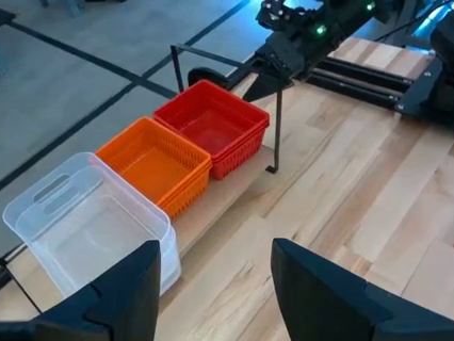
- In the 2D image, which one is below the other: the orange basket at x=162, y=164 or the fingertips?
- the fingertips
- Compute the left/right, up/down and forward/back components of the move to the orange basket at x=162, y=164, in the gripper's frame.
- left: 45mm, down: 87mm, forward: 438mm
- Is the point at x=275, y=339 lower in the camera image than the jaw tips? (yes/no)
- yes
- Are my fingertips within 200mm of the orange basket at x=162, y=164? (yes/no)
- no
